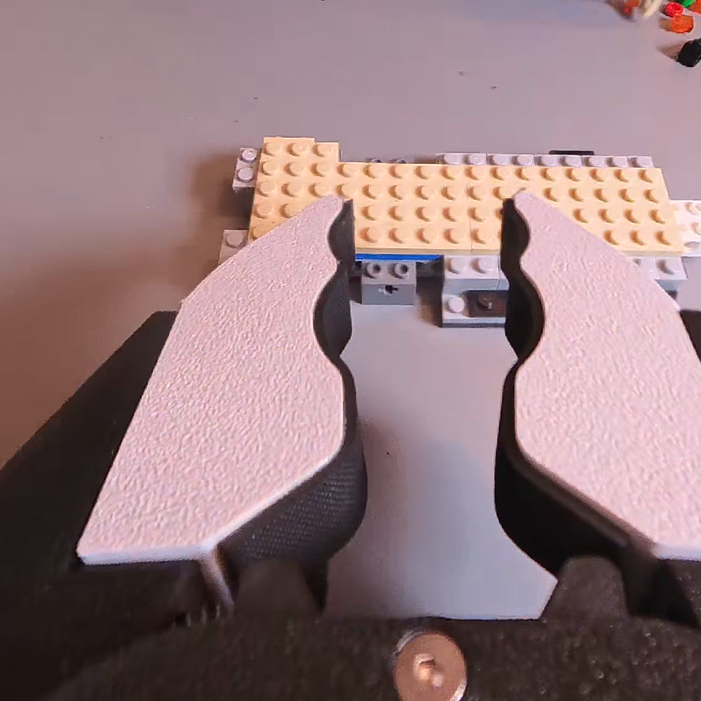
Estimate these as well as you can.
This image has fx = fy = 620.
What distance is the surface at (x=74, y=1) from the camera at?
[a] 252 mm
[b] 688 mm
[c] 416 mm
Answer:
a
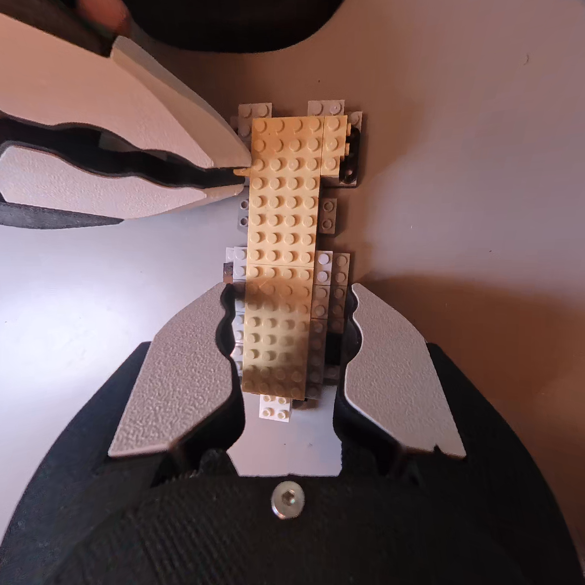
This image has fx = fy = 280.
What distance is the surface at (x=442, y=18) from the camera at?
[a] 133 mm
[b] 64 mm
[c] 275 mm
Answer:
a
